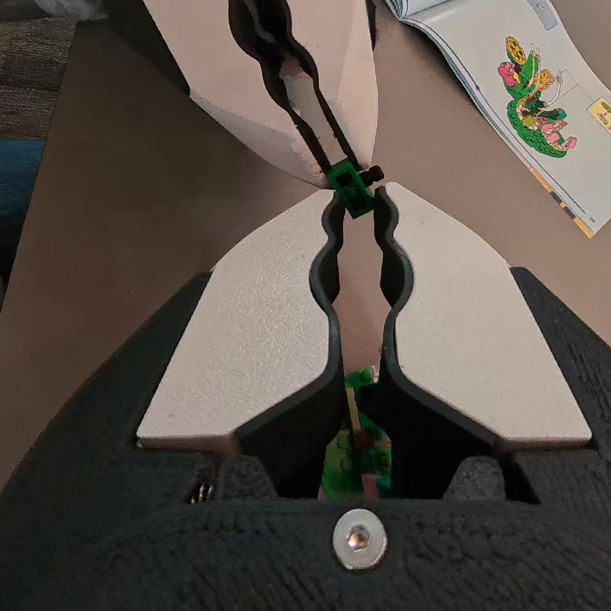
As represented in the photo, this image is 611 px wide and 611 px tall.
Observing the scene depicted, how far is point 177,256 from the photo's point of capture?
0.704 ft

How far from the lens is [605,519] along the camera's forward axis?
0.06 metres

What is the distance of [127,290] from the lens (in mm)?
207

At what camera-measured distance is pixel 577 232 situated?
26.4 cm

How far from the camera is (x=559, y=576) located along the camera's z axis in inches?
1.98

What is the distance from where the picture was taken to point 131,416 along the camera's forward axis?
0.245 feet

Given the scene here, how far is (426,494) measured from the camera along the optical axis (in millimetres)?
203

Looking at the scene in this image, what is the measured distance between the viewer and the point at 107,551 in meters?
0.06

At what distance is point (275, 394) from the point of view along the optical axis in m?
0.07
